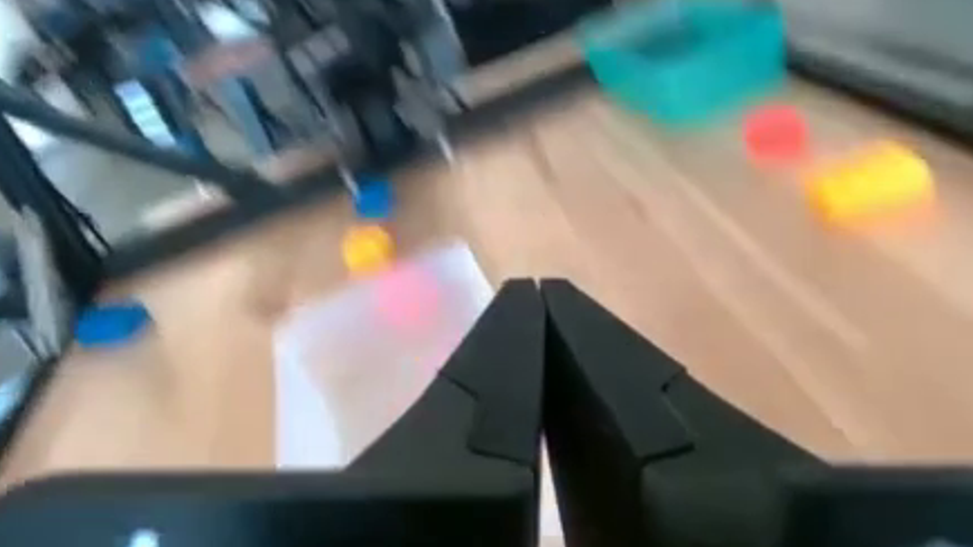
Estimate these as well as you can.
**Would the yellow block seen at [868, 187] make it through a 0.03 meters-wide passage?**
No.

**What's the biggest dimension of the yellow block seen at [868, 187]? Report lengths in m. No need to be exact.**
0.07

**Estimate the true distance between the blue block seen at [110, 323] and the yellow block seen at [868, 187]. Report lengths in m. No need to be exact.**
0.62

